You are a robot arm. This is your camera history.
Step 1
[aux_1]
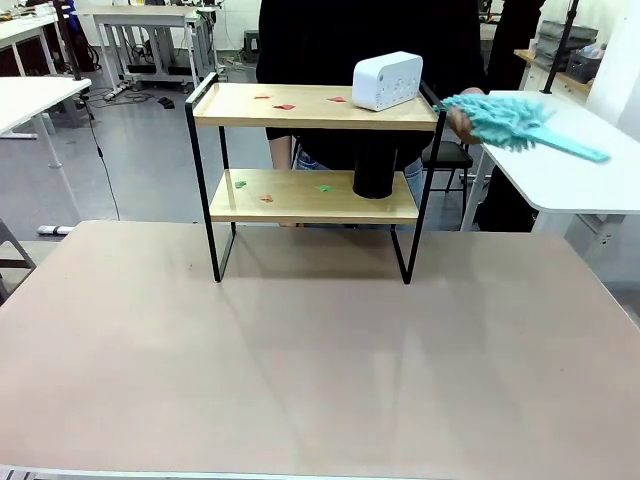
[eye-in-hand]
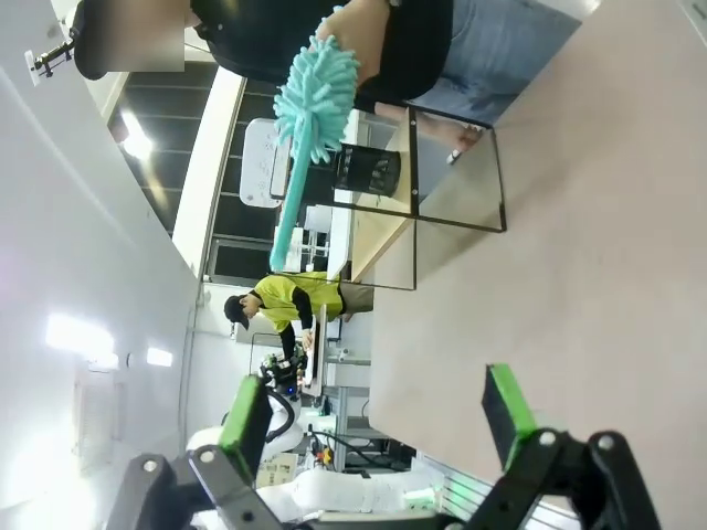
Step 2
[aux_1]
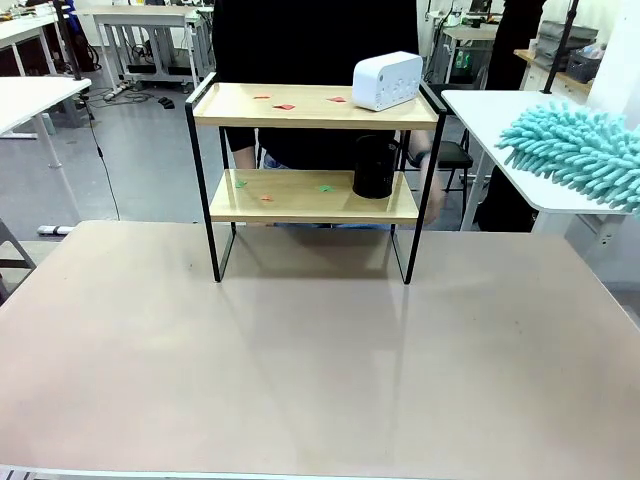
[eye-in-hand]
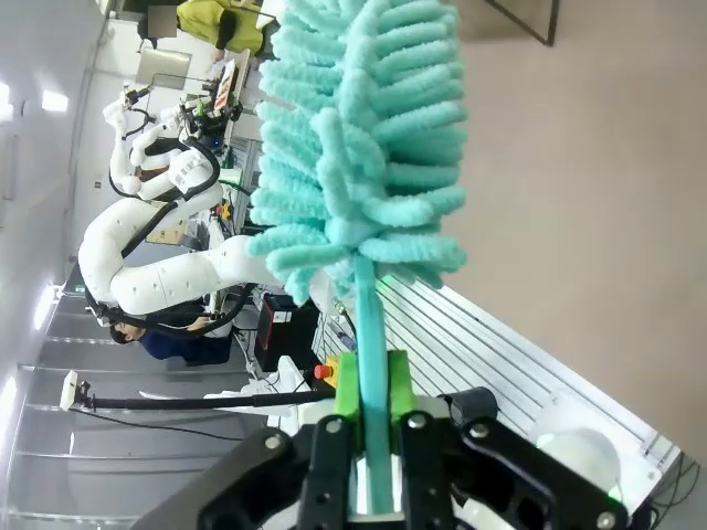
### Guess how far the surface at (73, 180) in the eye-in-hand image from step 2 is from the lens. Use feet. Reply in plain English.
Around 15.7ft.

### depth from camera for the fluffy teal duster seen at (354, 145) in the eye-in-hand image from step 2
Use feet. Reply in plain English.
Somewhere near 0.4ft.

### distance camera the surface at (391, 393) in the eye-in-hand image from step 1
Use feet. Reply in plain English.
It's about 3.5ft away.

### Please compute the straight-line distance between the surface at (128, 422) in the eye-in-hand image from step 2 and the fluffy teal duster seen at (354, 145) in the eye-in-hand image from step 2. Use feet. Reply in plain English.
~12.8ft

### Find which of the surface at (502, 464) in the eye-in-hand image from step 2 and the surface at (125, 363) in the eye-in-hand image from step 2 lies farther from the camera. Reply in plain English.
The surface at (125, 363) in the eye-in-hand image from step 2, it's more distant.

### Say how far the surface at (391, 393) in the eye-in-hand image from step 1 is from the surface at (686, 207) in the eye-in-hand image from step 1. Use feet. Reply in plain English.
Estimated: 3.0ft.

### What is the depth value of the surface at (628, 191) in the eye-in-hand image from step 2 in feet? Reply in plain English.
Roughly 1.2ft from the viewpoint.

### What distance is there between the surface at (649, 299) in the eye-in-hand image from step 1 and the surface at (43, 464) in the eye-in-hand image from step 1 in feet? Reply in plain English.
Best guess: 9.5ft.

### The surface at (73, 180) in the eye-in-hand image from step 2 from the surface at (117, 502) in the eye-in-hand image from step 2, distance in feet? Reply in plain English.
About 15.4ft.

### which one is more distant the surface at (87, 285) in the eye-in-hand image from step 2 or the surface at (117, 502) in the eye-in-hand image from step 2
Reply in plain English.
The surface at (117, 502) in the eye-in-hand image from step 2 sits farther back.

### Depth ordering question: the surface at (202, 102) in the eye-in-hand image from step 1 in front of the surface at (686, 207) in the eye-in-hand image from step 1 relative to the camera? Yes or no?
no

